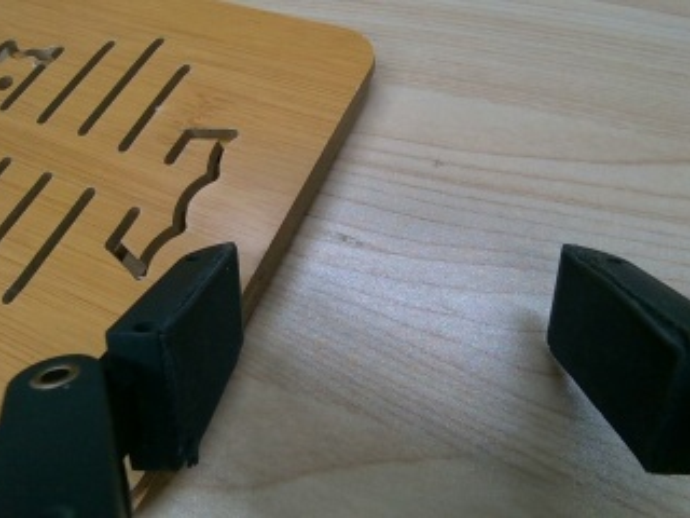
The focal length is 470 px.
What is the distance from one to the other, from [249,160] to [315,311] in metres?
0.05

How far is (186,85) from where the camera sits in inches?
5.65

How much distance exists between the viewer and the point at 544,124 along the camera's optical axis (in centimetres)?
13.5

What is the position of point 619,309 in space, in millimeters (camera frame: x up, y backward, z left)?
(-8, -72, -43)

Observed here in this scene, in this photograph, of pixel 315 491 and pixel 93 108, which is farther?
pixel 93 108

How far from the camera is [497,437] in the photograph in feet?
0.33

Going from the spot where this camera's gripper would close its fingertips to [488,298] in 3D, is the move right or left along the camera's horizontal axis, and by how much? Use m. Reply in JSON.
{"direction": "right", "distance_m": 0.023}

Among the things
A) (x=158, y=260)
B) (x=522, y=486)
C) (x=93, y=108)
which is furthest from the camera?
(x=93, y=108)

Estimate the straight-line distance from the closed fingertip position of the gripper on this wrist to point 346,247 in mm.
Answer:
20

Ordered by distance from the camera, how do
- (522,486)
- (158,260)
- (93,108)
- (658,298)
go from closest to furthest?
(658,298) → (522,486) → (158,260) → (93,108)

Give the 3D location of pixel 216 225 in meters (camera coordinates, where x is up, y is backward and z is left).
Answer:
(0.009, -0.120, 0.033)

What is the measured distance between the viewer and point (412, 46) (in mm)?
154

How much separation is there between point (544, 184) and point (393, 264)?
0.157 feet

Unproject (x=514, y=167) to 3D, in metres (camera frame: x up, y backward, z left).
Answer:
(0.026, -0.130, -0.047)

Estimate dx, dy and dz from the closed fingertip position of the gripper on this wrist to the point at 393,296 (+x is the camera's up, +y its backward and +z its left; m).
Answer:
(-0.001, -0.004, 0.000)

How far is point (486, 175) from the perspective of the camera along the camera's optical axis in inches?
5.10

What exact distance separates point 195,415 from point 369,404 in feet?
0.15

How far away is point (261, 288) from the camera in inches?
4.68

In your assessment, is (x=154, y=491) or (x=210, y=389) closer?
(x=210, y=389)

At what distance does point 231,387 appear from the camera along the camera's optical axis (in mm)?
110

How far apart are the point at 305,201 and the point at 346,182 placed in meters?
0.01

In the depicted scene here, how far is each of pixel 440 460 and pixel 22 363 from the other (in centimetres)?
9.8

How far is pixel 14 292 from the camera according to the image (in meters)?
0.12

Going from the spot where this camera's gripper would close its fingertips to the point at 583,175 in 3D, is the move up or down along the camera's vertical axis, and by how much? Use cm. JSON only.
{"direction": "up", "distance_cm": 3.1}

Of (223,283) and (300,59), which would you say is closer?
(223,283)

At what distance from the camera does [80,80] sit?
0.500 ft
